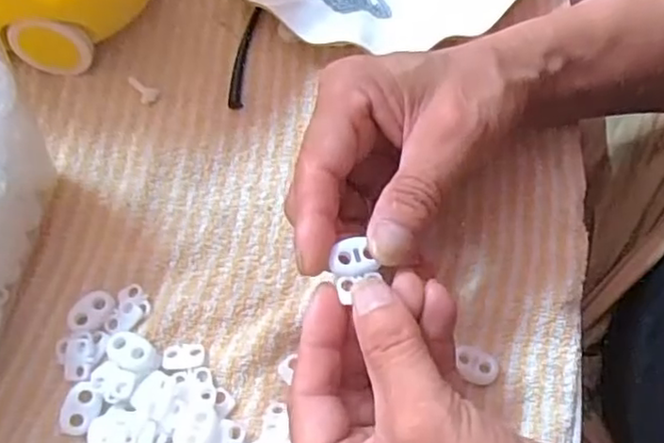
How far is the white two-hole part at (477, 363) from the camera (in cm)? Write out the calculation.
Endpoints: (456, 365), (499, 365)
True size: about 2.0 cm
Apparent size = 499 - 456 = 43 px
Focal length: about 650 px
Distance from the camera = focal length * true size / apparent size = 650 * 2.0 / 43 = 30.2 cm
